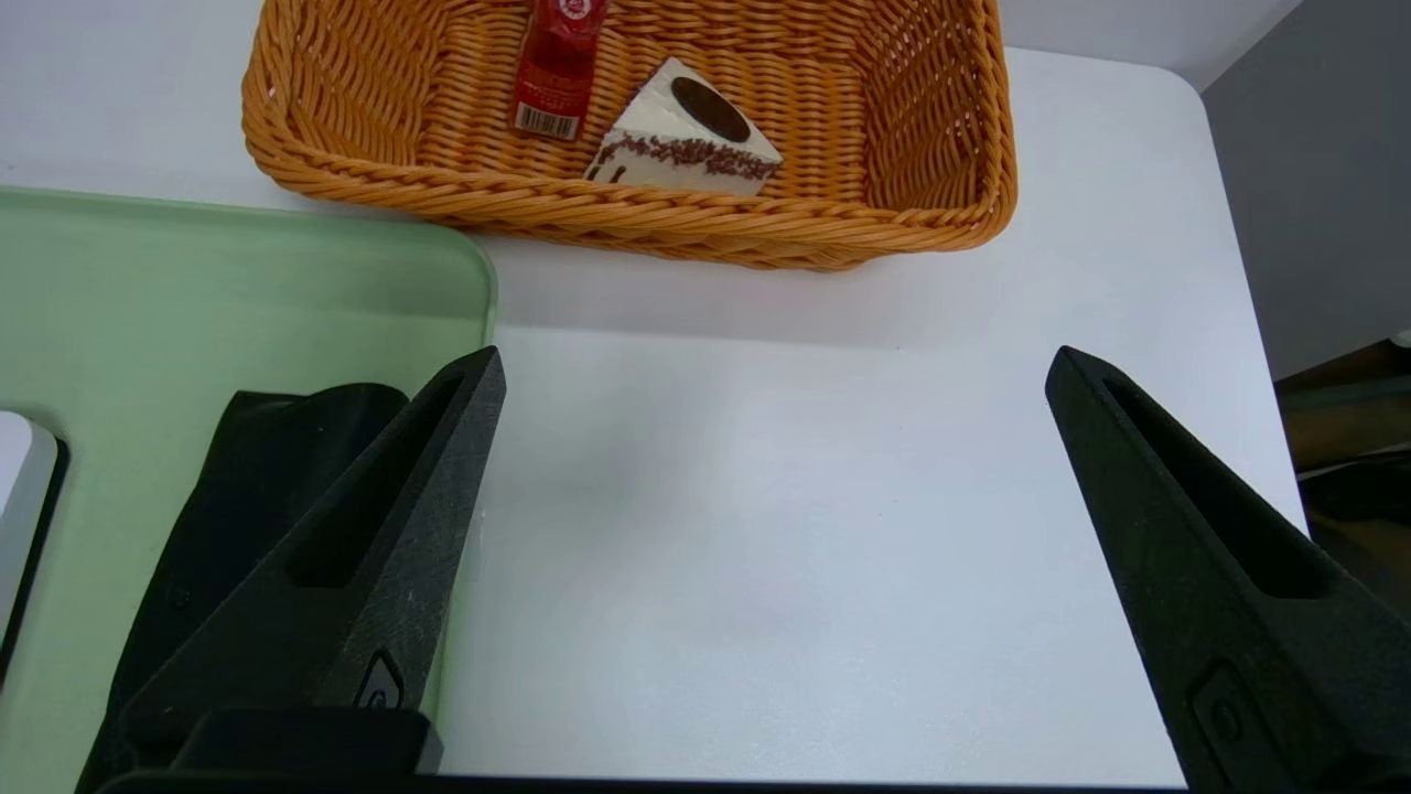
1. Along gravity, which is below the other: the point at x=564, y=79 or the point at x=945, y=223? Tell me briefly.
The point at x=564, y=79 is lower.
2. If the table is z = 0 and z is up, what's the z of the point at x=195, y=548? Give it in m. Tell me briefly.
It's 0.035m up.
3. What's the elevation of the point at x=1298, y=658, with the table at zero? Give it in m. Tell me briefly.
It's 0.252m up.
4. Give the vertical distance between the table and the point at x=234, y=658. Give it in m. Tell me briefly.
Its height is 0.240m.
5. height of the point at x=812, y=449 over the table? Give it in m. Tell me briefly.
It's 0.000m up.
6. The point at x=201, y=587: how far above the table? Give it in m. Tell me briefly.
It's 0.037m up.
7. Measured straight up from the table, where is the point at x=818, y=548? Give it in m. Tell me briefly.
It's 0.000m up.
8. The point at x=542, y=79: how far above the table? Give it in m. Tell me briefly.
It's 0.061m up.
